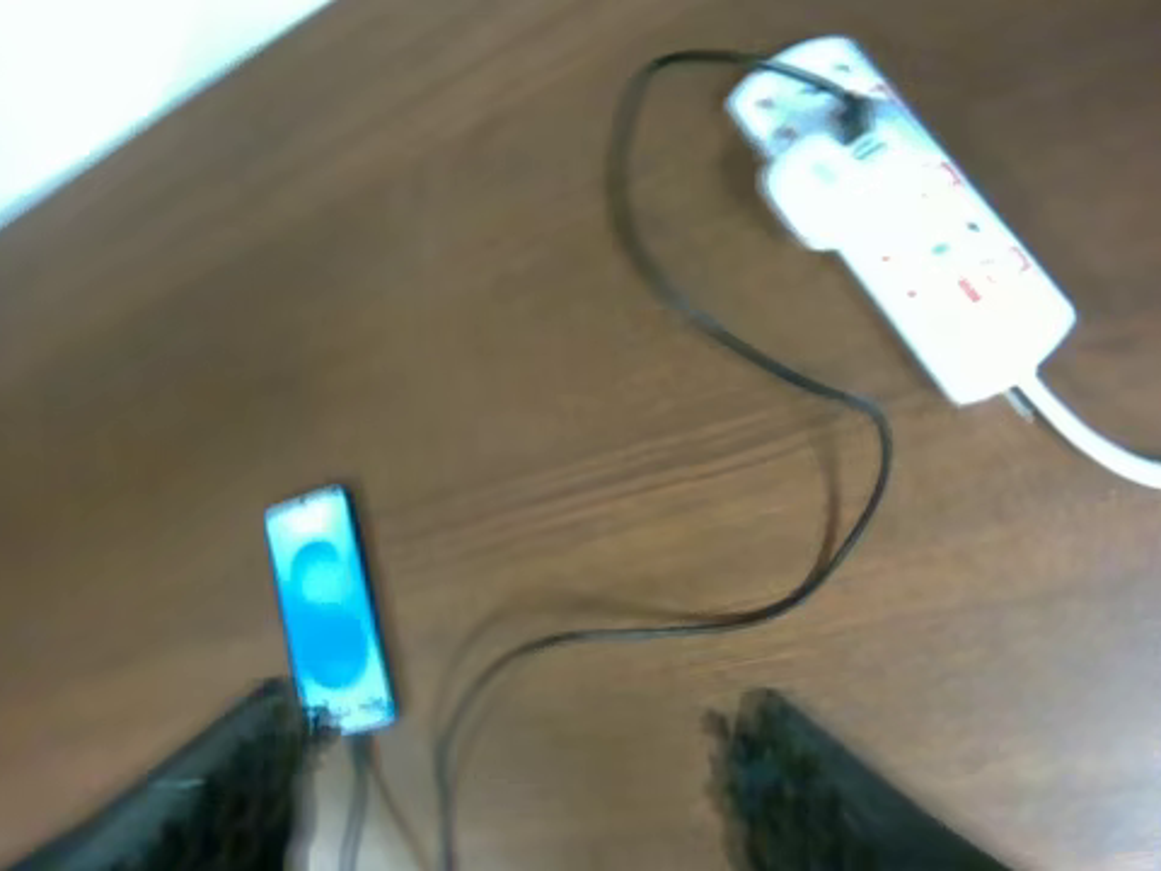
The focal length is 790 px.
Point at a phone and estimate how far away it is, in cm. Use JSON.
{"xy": [344, 681], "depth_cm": 52.0}
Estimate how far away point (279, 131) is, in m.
0.595
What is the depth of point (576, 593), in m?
0.470
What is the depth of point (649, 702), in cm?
44.7
